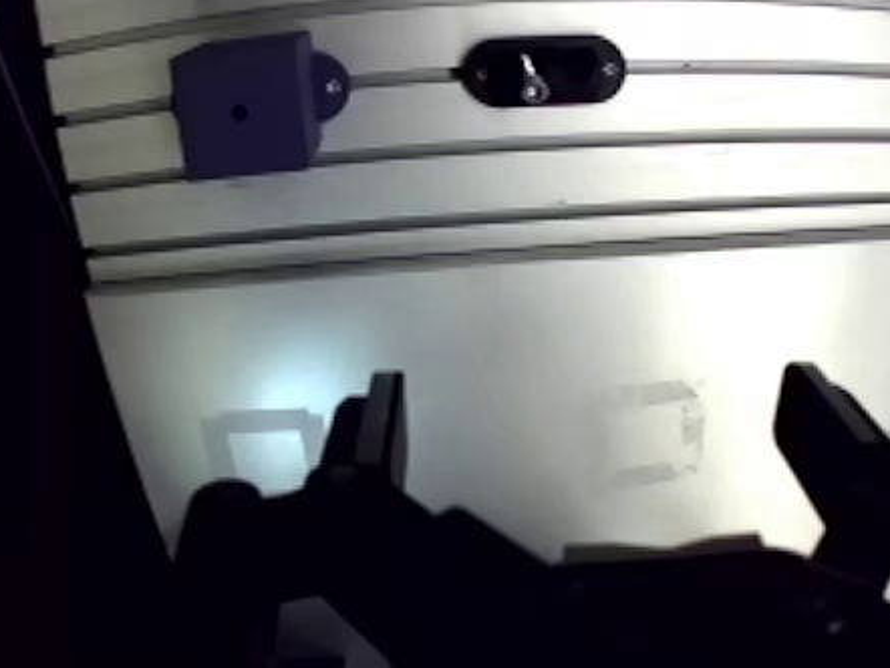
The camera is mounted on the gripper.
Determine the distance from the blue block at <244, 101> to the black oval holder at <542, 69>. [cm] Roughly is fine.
18 cm

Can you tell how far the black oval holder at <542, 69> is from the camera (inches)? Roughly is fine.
18 in

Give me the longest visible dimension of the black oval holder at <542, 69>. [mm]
108 mm

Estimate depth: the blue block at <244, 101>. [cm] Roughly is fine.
42 cm

